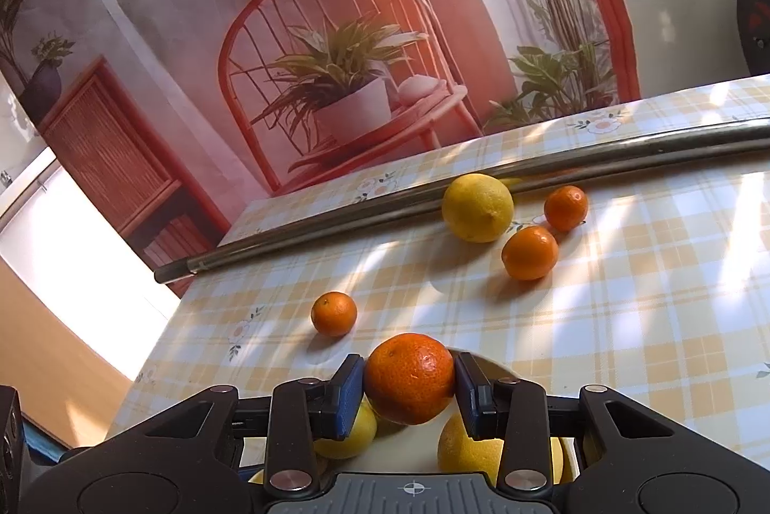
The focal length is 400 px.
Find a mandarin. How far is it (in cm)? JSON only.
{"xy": [410, 377], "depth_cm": 12.6}
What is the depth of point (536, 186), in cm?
33.0
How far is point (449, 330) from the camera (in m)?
0.279
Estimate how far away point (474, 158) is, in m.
0.434
